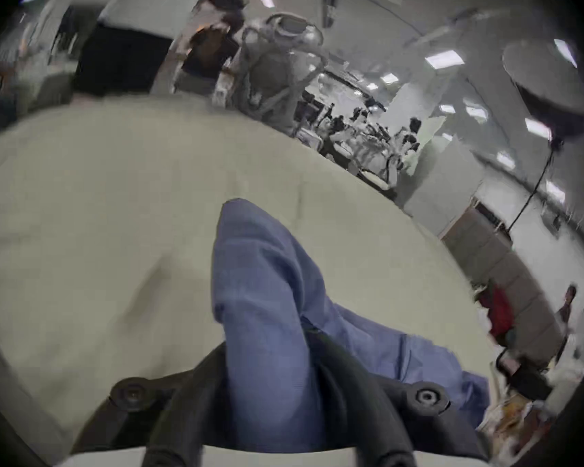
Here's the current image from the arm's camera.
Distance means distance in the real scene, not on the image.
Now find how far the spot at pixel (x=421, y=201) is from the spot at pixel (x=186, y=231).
Approximately 3.5 m.

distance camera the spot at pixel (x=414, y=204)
Approximately 2.9 m.

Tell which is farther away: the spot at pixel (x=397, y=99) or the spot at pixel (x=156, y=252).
The spot at pixel (x=397, y=99).

